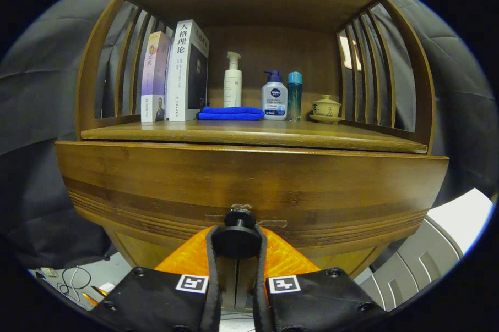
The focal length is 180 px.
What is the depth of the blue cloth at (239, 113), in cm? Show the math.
Real size ≈ 13.3 cm
Edge pixels: (199, 113), (264, 113)
Apparent size = 264 - 199 = 65 px
Distance = focal length × real size / apparent size = 180 × 13.3 / 65 = 36.8 cm
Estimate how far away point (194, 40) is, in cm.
30.1
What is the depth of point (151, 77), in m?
0.293
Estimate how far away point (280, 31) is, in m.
0.426
